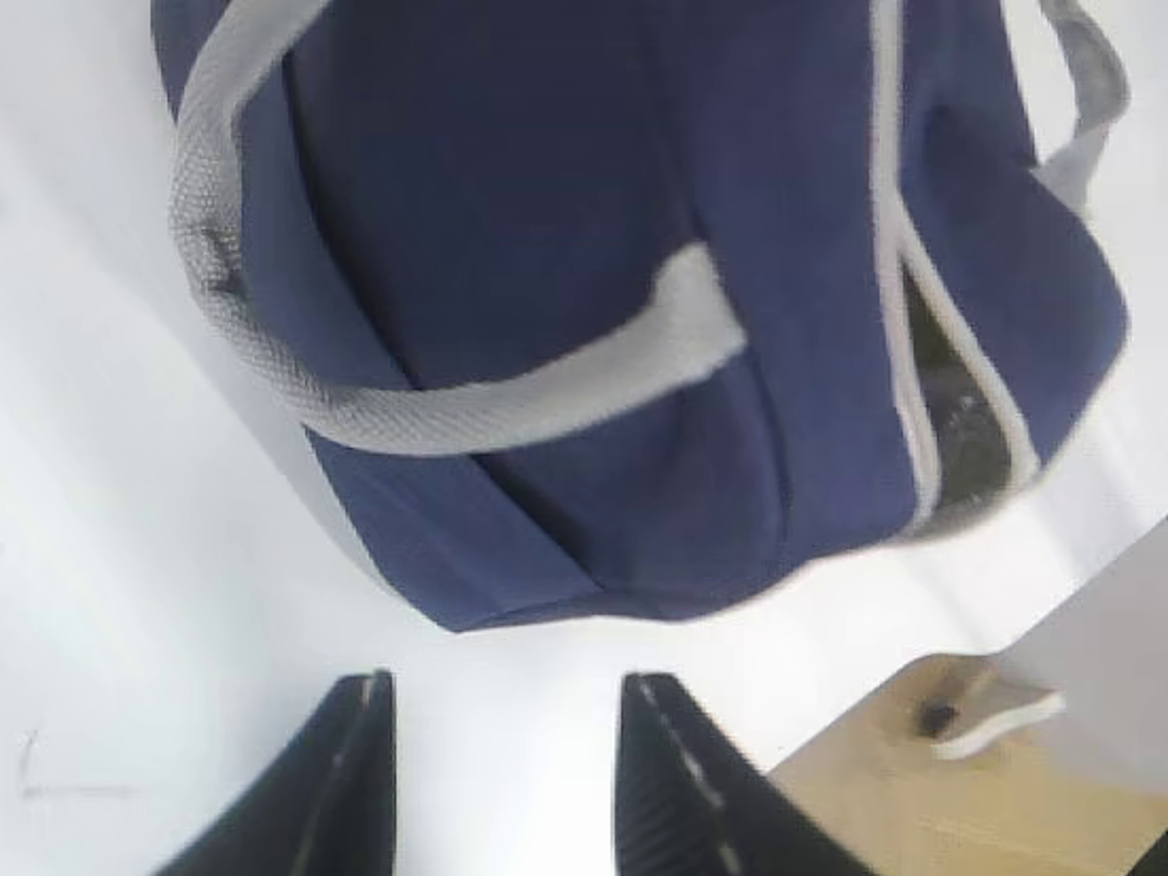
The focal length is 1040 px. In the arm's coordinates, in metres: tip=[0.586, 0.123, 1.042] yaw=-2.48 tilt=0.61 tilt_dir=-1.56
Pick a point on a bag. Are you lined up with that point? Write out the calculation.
Bag: pixel (651, 306)
Spot straight below the gripper: (209, 655)
Error right in the picture ≈ 0.045 m
Error up in the picture ≈ 0.071 m
Picture right, in the arm's axes = (cos(yaw), sin(yaw)) = (cos(-2.48), sin(-2.48)) = (-0.789, -0.614)
Picture up, in the arm's axes = (-sin(yaw), cos(yaw)) = (0.614, -0.789)
Move = error right * picture right + error up * picture up = 0.045 * (-0.789, -0.614) + 0.071 * (0.614, -0.789) = (0.008, -0.084) m
New position = tip + move = (0.586, 0.123) + (0.008, -0.084) = (0.594, 0.039) m
Length of the move = sqrt(0.008^2 + (-0.084)^2) = 0.084 m
Lined up (within 0.02 m)? 0.084 >= 0.02, so no
